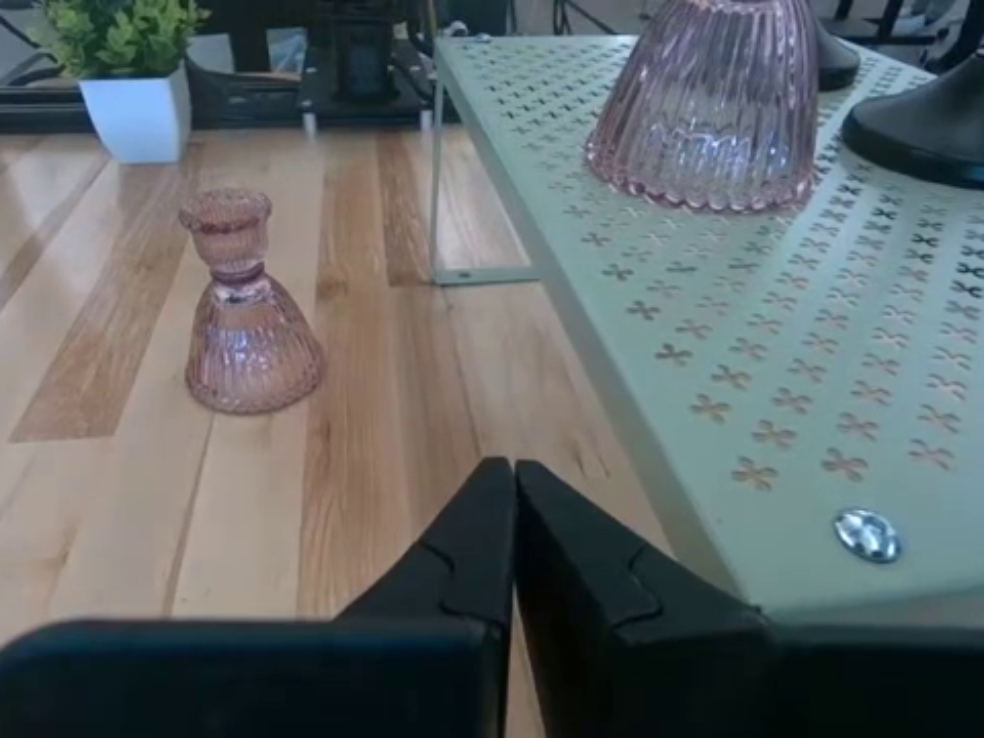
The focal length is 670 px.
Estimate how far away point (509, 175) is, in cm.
20.0
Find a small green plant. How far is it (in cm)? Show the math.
Position in the image: (109, 39)
Edge pixels: (35, 39), (187, 39)
Apparent size = 187 - 35 = 152 px
Physical size: about 10.7 cm
Distance = focal length * physical size / apparent size = 670 * 10.7 / 152 = 47.2 cm
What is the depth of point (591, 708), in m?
0.07
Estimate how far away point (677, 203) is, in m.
0.19
